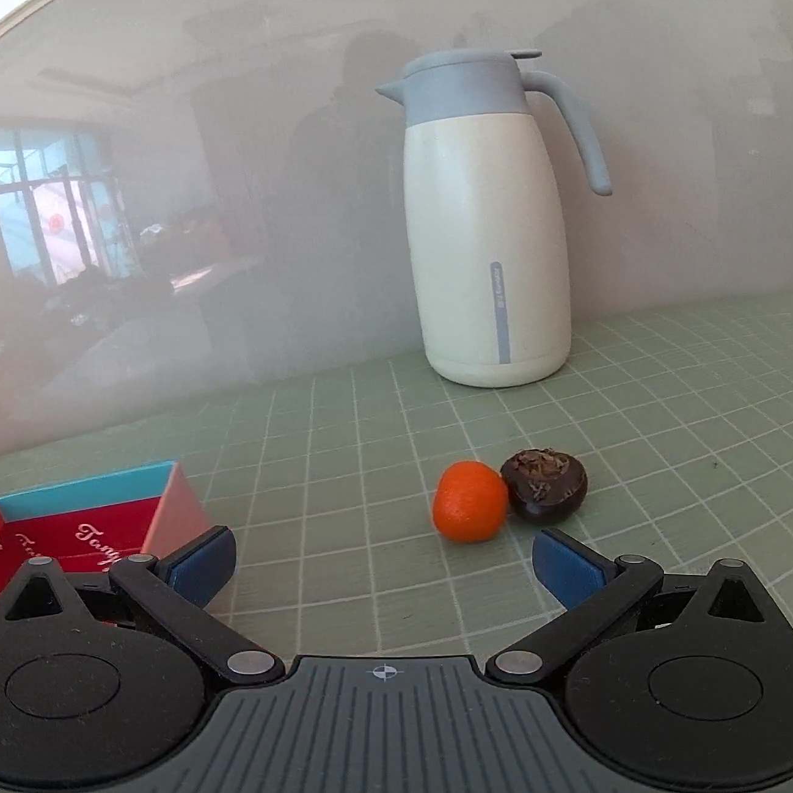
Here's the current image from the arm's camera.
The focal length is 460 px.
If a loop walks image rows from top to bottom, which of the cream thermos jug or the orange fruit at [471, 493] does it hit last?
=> The orange fruit.
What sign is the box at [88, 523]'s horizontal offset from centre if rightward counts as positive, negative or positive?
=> Negative.
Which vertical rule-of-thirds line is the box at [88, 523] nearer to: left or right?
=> Left.
